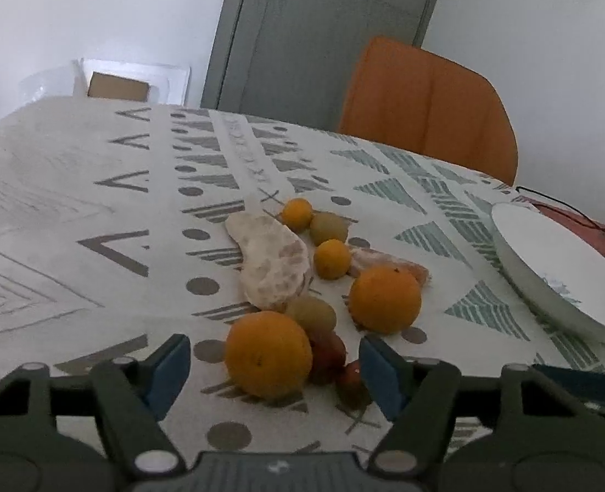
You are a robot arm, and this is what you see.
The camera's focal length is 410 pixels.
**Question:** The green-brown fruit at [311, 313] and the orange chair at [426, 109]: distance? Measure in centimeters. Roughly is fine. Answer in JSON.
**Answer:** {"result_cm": 76}

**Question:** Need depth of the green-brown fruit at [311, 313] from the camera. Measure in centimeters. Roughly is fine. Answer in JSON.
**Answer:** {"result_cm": 21}

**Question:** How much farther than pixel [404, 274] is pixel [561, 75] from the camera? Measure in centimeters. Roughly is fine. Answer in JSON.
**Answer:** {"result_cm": 73}

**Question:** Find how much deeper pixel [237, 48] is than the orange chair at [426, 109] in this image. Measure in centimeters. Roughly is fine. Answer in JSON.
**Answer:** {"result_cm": 66}

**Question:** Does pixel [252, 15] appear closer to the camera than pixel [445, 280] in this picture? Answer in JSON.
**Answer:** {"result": false}

